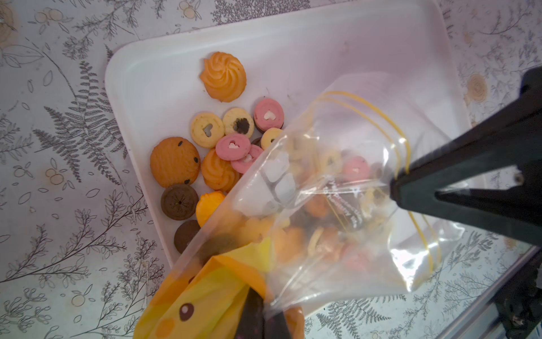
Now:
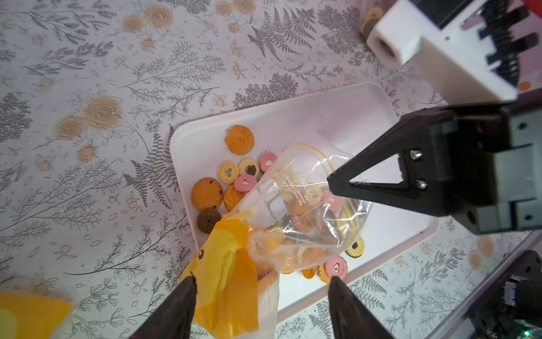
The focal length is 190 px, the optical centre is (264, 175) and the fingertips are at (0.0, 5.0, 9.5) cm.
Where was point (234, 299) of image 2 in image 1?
out of view
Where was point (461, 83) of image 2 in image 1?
out of view
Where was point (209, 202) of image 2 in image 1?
[179, 174]
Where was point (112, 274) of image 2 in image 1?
[36, 282]
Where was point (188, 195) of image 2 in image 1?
[144, 164]
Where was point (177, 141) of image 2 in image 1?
[119, 75]
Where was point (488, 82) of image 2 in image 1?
out of view
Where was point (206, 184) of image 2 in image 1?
[172, 147]
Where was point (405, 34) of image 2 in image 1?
out of view
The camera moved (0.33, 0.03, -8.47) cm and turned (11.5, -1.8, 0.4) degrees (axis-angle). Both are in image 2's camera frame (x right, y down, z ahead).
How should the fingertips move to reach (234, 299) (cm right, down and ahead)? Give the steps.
Same point in image 1: out of view, so can't triangulate
Estimated depth ≈ 13.6 cm
Right of the camera ≈ -2.2 cm
Down from the camera ≈ 8.3 cm
From the fingertips = (right, down, depth) - fingertips = (-2.2, 8.3, 13.6) - (0.0, 5.0, 9.5) = (-2.2, 3.3, 4.1) cm
Between the fingers? no
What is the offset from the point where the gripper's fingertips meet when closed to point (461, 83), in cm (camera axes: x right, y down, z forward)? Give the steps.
Same point in image 1: out of view, so can't triangulate
Estimated depth ≈ 10.2 cm
Right of the camera ≈ 10.6 cm
Down from the camera ≈ -4.7 cm
From the fingertips = (right, down, depth) - fingertips = (10.6, -4.7, 10.2) - (0.0, 5.0, 9.5) = (10.6, -9.7, 0.7) cm
Between the fingers? no
